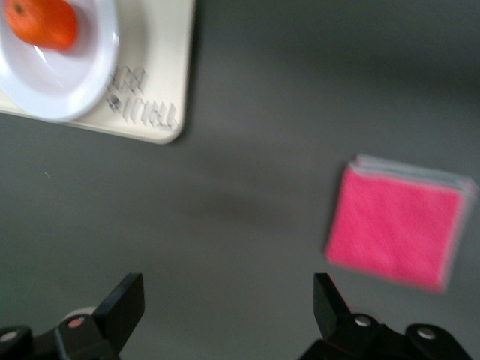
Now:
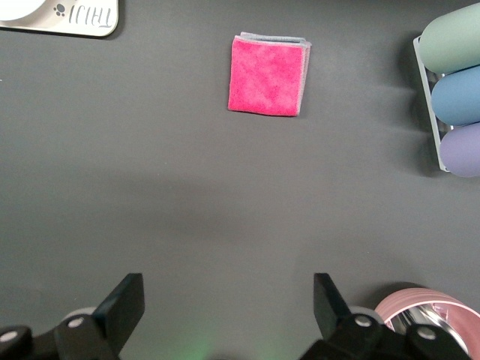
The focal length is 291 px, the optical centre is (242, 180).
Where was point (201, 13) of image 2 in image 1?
[299, 122]
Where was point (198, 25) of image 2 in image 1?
[293, 139]
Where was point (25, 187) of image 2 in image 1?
[65, 292]
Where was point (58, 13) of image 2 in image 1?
[110, 106]
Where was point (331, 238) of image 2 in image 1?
out of view
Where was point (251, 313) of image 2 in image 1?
out of view
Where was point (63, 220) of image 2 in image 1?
hidden
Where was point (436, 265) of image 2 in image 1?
out of view
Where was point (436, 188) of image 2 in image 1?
out of view
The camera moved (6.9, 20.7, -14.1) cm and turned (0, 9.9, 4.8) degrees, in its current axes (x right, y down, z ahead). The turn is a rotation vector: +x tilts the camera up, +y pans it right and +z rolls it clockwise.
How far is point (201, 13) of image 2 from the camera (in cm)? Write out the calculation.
Same point in image 1: (299, 122)
Lens distortion: small
Corrected for the turn = (299, 122) rotated by (0, -9.9, -4.8) degrees = (243, 121)
Disparity in y = 121 - 13 = 108 px
Pixels from centre = 121 - 180 = -59 px
Depth = (focal length * move down - pixels from centre * move ahead) / disparity = (291 * 20.7 - (-59) * (-14.1)) / 108 = (6023.7 - 831.9) / 108 = 5191.8 / 108 = 48.1 cm
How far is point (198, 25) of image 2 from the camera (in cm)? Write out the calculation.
Same point in image 1: (293, 139)
Lens distortion: small
Corrected for the turn = (293, 139) rotated by (0, -9.9, -4.8) degrees = (239, 138)
Disparity in y = 138 - 25 = 113 px
Pixels from centre = 138 - 180 = -42 px
Depth = (focal length * move down - pixels from centre * move ahead) / disparity = (291 * 20.7 - (-42) * (-14.1)) / 113 = (6023.7 - 592.2) / 113 = 5431.5 / 113 = 48.1 cm
